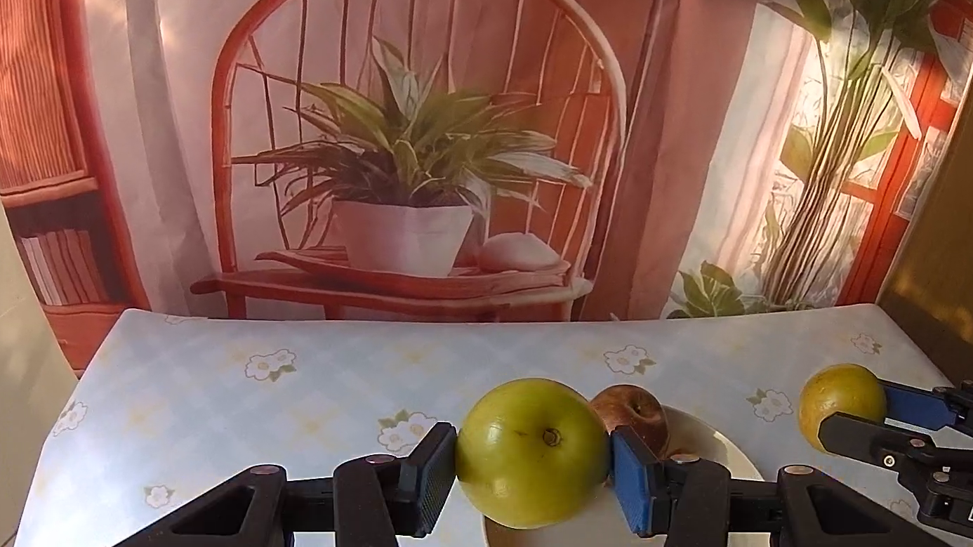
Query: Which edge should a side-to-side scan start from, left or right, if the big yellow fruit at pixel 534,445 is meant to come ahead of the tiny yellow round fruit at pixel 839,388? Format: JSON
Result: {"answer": "left"}
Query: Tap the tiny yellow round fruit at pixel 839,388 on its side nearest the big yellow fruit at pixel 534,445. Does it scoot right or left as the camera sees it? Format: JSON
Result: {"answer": "right"}
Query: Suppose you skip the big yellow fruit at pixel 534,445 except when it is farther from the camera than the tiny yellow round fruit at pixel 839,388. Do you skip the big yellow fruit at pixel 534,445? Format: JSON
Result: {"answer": "yes"}
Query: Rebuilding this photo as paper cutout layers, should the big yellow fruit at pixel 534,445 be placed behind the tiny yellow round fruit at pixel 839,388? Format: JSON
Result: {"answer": "no"}
